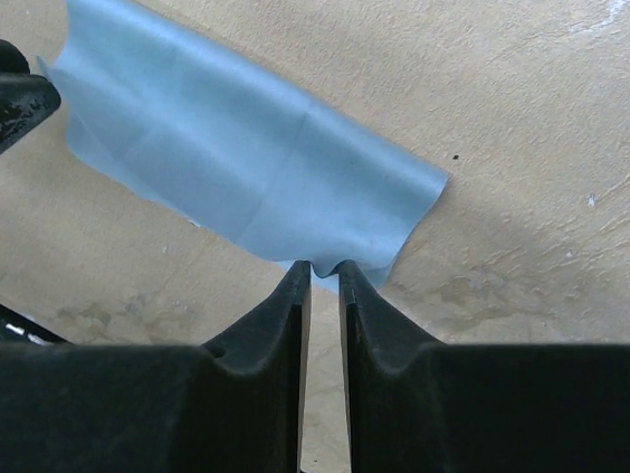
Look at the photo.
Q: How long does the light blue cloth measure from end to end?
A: 5.7 in.
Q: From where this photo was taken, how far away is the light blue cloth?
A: 6.3 in.
